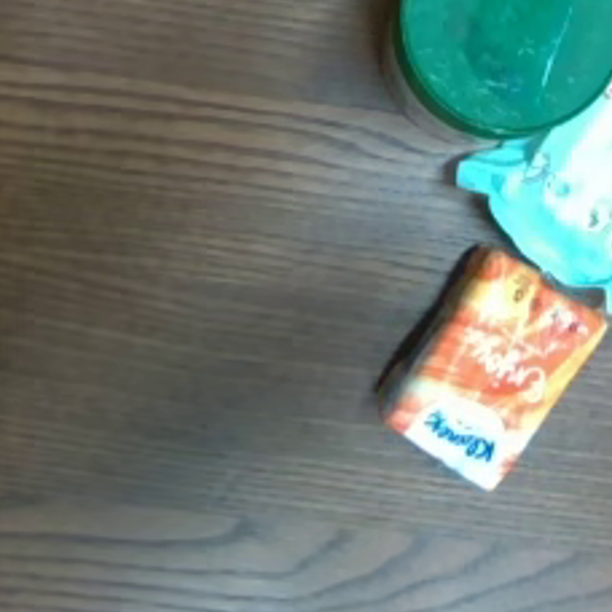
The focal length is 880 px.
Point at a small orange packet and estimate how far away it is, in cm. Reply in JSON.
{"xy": [514, 336], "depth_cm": 30.8}
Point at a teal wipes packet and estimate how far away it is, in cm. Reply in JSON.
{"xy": [583, 183], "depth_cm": 30.5}
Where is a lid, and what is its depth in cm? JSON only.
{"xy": [514, 28], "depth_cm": 24.1}
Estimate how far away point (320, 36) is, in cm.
32.4
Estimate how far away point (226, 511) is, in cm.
33.8
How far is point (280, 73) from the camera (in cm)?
32.4
